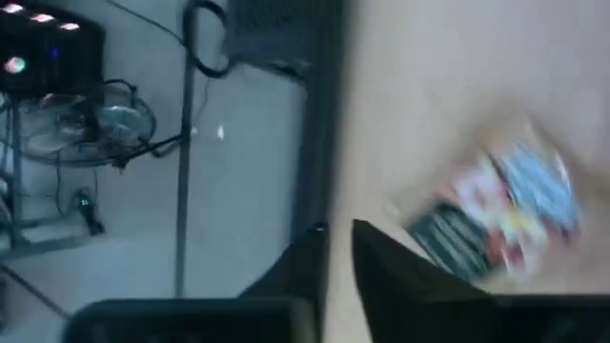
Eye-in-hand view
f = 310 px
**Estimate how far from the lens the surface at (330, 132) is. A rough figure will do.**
6 inches.

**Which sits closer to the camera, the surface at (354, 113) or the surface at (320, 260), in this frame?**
The surface at (320, 260).

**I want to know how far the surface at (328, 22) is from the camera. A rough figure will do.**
6 inches.

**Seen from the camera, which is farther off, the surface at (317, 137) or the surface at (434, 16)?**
The surface at (317, 137).

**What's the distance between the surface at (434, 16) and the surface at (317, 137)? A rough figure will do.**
3 inches.

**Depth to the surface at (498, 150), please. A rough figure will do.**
5 inches.

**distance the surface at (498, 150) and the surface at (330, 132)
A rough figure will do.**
3 inches.

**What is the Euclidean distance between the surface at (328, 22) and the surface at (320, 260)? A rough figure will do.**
5 inches.

